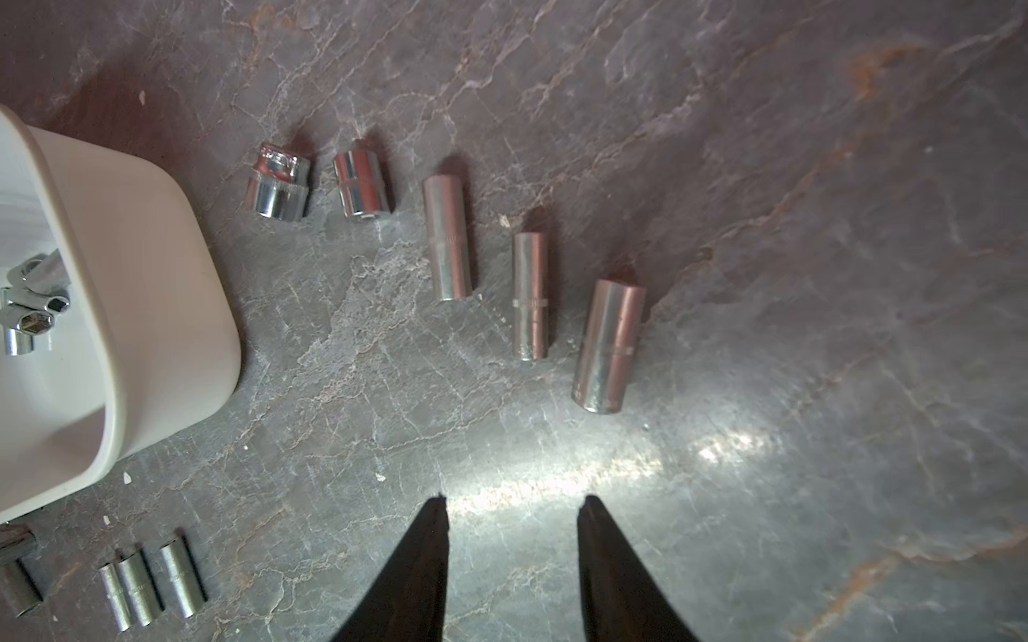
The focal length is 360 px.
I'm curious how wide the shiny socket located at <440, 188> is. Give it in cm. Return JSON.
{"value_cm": 1.6}
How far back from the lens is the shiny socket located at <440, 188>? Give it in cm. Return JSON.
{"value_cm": 14.7}
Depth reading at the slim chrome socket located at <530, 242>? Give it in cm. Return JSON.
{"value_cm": 14.0}
